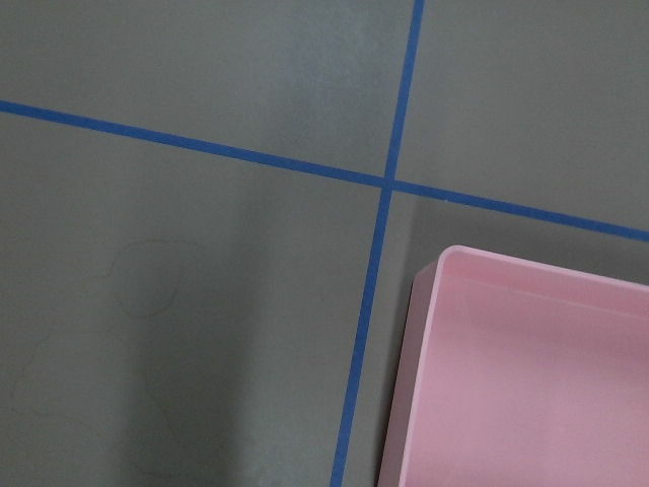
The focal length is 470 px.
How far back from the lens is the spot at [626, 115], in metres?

0.471 m

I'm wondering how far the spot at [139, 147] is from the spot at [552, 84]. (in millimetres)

407 mm

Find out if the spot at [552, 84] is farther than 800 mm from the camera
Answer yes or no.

no

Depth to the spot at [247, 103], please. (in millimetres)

445 mm

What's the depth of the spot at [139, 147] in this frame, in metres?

0.433 m

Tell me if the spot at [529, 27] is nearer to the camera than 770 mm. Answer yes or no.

yes

